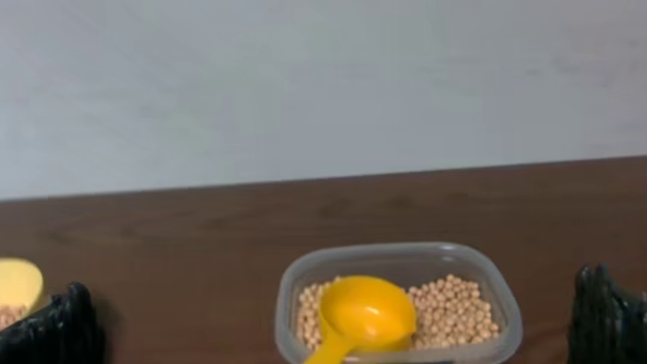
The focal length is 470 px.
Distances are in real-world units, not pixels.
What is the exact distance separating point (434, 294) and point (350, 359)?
0.115 metres

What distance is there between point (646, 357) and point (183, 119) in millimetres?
601

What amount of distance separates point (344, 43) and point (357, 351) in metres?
0.400

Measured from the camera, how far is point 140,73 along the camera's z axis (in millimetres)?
587

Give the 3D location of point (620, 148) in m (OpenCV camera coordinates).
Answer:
(0.412, -0.046, 0.650)

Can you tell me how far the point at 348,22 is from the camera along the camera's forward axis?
0.567 metres

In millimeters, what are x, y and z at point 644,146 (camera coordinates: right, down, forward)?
(446, -50, 649)

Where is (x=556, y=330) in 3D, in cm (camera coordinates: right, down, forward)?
(19.0, 12.0, 38.8)

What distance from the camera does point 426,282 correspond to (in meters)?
0.380

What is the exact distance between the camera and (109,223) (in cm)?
58.6

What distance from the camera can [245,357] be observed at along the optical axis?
0.383 metres

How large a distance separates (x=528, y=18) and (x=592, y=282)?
0.569 meters

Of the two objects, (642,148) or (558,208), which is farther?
(642,148)

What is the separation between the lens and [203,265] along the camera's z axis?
0.495 meters

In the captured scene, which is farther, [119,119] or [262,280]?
[119,119]

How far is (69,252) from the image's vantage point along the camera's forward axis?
1.760 feet

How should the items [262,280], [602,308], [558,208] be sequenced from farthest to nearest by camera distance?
[558,208], [262,280], [602,308]

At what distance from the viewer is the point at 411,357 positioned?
280 mm

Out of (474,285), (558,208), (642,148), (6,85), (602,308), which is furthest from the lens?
(642,148)

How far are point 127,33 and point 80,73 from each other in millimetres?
81

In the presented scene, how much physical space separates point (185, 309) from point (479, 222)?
1.065 feet

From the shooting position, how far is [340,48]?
581 millimetres

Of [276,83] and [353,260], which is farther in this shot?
[276,83]
